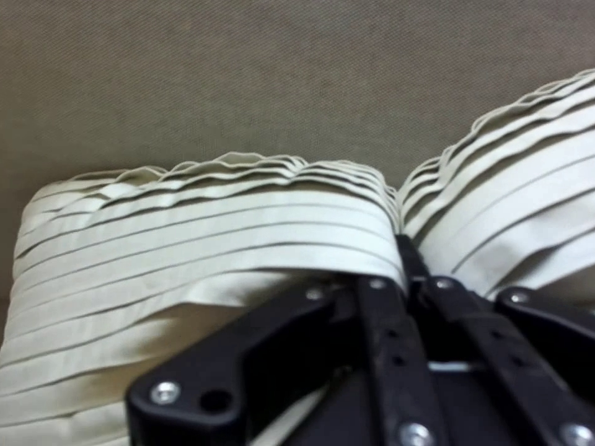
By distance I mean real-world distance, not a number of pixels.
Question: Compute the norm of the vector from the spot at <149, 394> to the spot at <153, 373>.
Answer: 0.7 cm

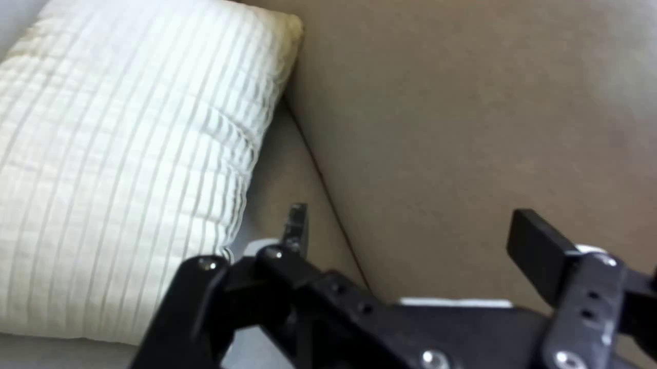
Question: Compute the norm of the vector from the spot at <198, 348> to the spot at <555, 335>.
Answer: 7.2 cm

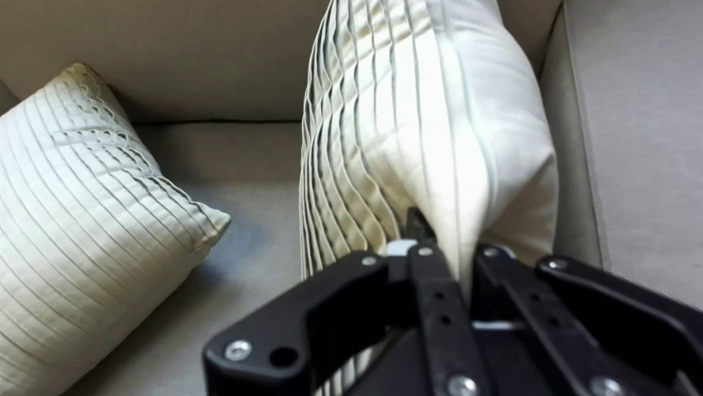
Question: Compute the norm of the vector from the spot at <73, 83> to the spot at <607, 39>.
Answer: 67.2 cm

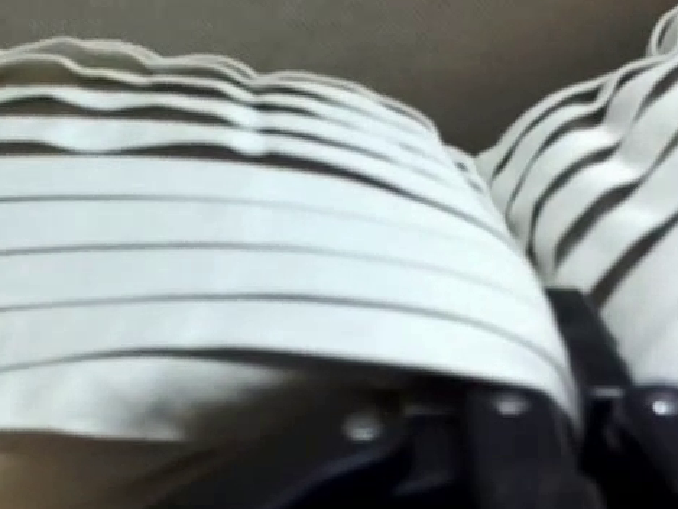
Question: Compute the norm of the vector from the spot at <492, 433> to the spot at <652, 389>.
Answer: 2.5 cm

